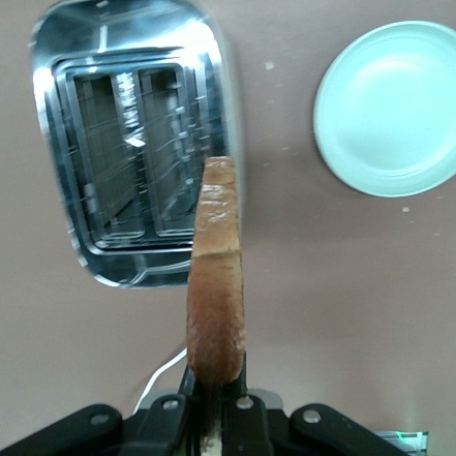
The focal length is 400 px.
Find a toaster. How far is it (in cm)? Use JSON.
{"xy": [130, 133], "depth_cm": 32.3}
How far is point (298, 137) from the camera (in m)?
0.50
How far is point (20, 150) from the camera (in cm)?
51.8
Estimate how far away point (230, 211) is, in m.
0.16
